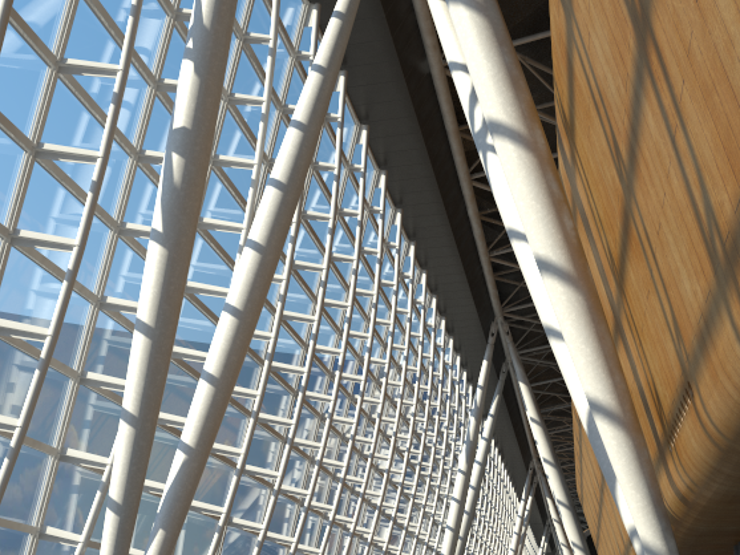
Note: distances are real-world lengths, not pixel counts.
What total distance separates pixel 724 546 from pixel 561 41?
352 inches

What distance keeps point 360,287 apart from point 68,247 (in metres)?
18.2

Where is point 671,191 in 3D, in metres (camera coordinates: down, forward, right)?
(-0.57, 8.53, 2.09)

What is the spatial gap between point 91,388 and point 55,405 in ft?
3.36

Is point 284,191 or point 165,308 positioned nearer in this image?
point 165,308

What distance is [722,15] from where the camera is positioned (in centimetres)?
600

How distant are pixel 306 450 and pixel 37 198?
15358mm

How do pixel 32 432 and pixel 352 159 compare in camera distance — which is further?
pixel 352 159

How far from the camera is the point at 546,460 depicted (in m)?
45.0

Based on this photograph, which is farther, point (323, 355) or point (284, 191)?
point (323, 355)

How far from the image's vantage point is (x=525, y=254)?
1709 centimetres

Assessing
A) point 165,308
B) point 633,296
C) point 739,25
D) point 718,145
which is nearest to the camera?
point 739,25

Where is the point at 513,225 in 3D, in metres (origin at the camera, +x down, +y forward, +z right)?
(-0.73, 17.40, 2.05)

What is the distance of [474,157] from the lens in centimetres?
3731

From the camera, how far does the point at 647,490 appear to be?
13343mm

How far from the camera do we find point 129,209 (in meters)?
17.2

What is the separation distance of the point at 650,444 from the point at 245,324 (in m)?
6.13

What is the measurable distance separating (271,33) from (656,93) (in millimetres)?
13149

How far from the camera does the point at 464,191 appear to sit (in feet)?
112

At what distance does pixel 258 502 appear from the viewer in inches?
1004

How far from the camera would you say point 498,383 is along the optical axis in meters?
51.7

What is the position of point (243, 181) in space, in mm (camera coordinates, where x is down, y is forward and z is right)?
(-1745, 21698, -2321)

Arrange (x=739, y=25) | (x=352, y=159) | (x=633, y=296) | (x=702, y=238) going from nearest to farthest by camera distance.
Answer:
(x=739, y=25), (x=702, y=238), (x=633, y=296), (x=352, y=159)
